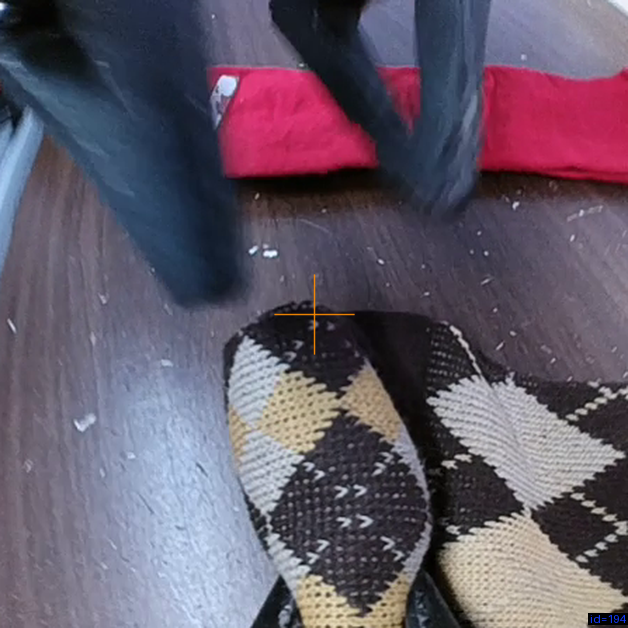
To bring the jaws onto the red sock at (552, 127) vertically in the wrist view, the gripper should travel 0.10m up.
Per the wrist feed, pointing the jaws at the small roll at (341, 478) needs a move up.
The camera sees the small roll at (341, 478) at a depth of 0.08m.
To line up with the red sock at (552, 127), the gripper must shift right.
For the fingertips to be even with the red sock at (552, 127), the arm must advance 0.14m.
